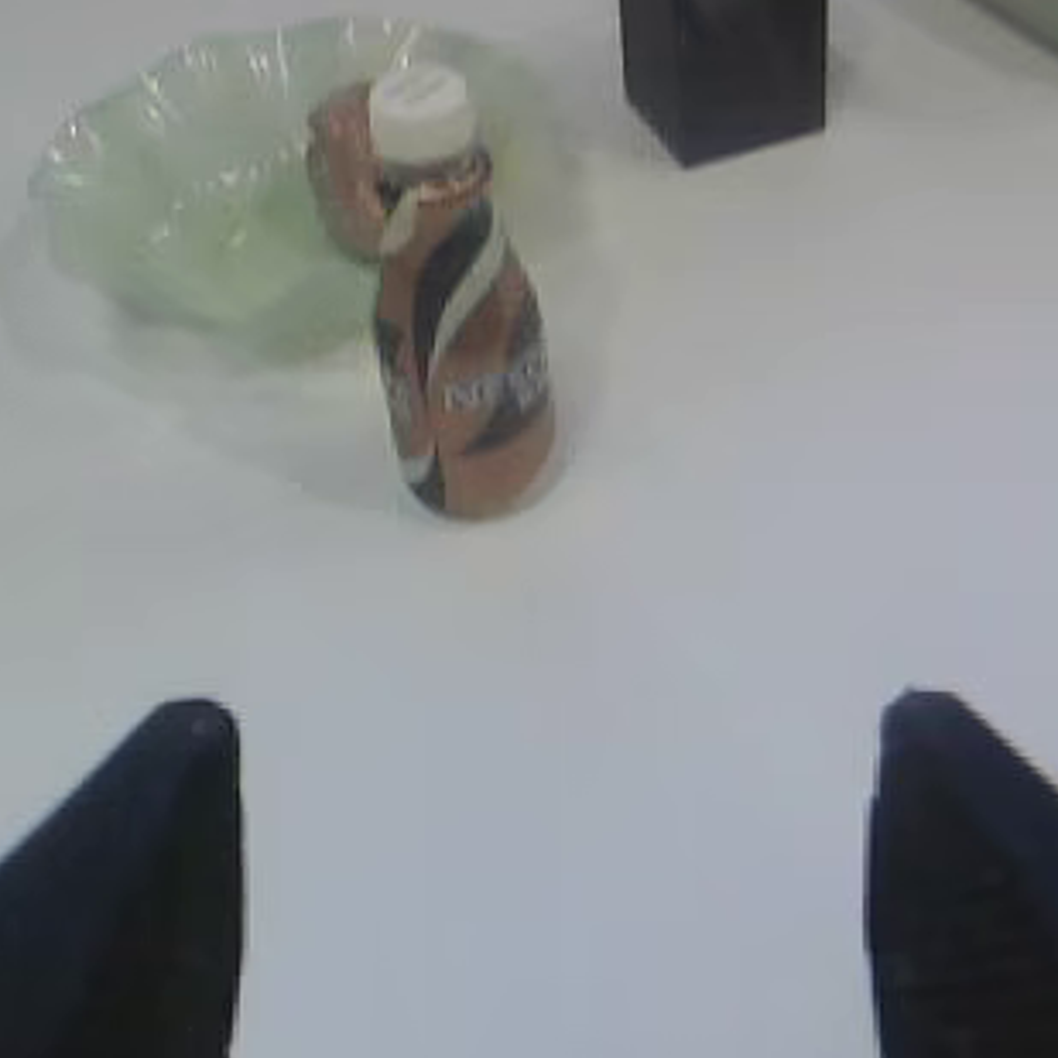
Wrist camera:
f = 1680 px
The breadth of the bottle seen at (463,361) is about 48 mm.
The bottle seen at (463,361) sits 544 mm from the camera.
